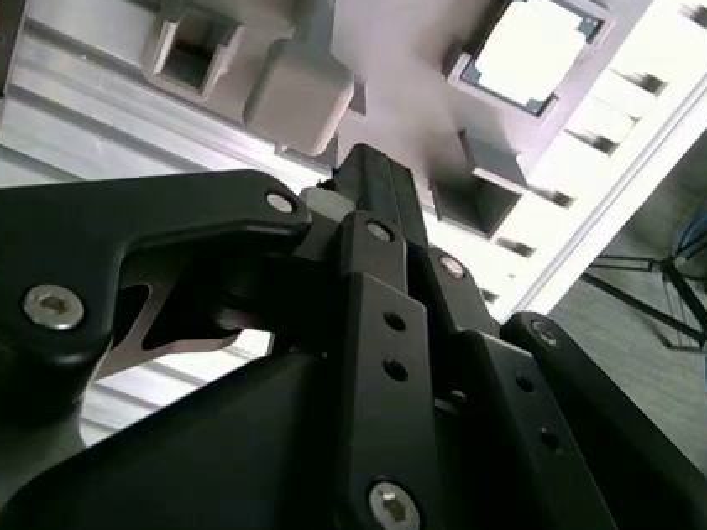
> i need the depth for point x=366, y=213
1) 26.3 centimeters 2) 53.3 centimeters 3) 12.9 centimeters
3
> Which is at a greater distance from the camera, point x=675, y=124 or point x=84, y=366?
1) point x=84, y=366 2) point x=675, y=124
2
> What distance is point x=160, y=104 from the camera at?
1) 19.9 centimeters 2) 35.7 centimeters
2
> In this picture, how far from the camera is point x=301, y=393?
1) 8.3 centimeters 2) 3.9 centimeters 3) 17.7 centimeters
1
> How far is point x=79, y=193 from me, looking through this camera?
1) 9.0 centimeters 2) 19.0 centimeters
1
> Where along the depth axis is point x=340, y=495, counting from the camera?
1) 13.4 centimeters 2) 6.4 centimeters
2
